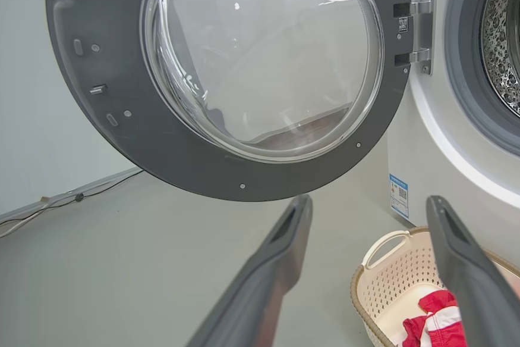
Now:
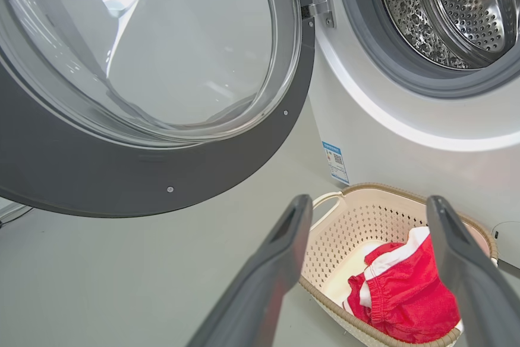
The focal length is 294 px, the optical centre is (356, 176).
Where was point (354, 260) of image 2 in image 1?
[408, 301]
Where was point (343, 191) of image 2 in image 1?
[411, 231]
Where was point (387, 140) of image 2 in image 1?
[462, 188]
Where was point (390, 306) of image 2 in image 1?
out of view
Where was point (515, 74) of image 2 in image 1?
out of view
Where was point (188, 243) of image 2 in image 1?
[247, 249]
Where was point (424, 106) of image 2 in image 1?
[510, 164]
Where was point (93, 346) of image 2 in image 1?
[151, 333]
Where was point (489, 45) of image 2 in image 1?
out of view
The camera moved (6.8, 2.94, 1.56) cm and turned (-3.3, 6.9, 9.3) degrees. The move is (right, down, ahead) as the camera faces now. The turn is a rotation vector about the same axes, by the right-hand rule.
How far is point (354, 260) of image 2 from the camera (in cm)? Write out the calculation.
Same point in image 1: (408, 301)
Lens distortion: small
With the camera's turn undone = (408, 301) rotated by (3.3, -6.9, -9.3) degrees = (389, 273)
Shift in x = 389 - 354 = 35 px
Pixels from centre = 389 - 356 = 33 px
Depth = (focal length * move right - pixels from centre * move ahead) / shift = (294 * 6.8 - 33 * 1.56) / 35 = (1999.2 - 51.48) / 35 = 1947.72 / 35 = 55.6 cm
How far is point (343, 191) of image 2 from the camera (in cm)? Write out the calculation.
Same point in image 1: (411, 231)
Lens distortion: small
With the camera's turn undone = (411, 231) rotated by (3.3, -6.9, -9.3) degrees = (381, 206)
Shift in x = 381 - 343 = 38 px
Pixels from centre = 381 - 356 = 25 px
Depth = (focal length * move right - pixels from centre * move ahead) / shift = (294 * 6.8 - 25 * 1.56) / 38 = (1999.2 - 39) / 38 = 1960.2 / 38 = 51.6 cm
